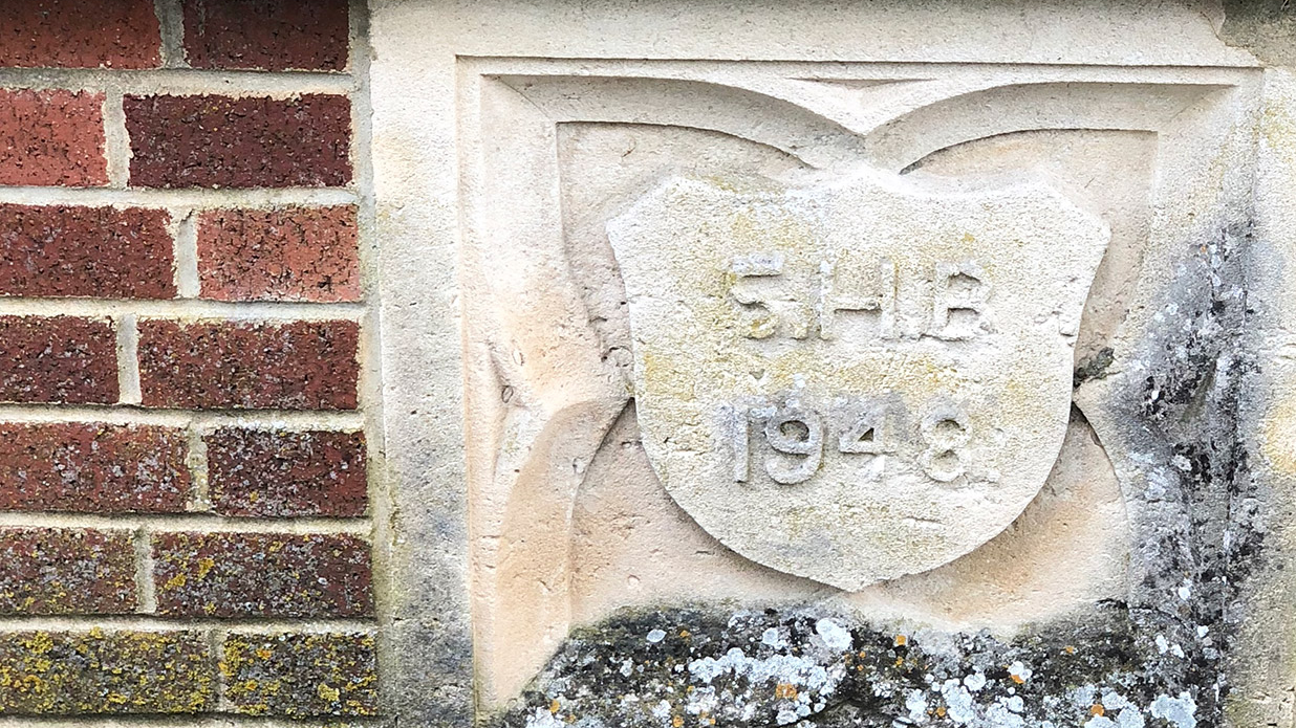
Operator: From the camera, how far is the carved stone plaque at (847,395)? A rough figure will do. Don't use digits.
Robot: One hundred seventy-two centimetres
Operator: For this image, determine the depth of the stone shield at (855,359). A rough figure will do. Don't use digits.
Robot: One hundred seventy-one centimetres
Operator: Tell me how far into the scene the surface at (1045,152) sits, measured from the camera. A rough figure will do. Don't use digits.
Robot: One hundred seventy centimetres
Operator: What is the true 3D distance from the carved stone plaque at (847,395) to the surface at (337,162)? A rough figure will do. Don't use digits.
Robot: Thirty-six centimetres
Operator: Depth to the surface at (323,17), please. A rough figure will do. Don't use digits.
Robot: One hundred sixty-three centimetres
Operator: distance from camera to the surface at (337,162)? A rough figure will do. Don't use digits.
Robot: One hundred sixty-six centimetres
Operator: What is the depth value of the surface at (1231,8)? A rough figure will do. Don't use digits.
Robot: One hundred sixty-four centimetres
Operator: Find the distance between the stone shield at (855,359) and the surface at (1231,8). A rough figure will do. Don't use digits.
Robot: Thirty-three centimetres
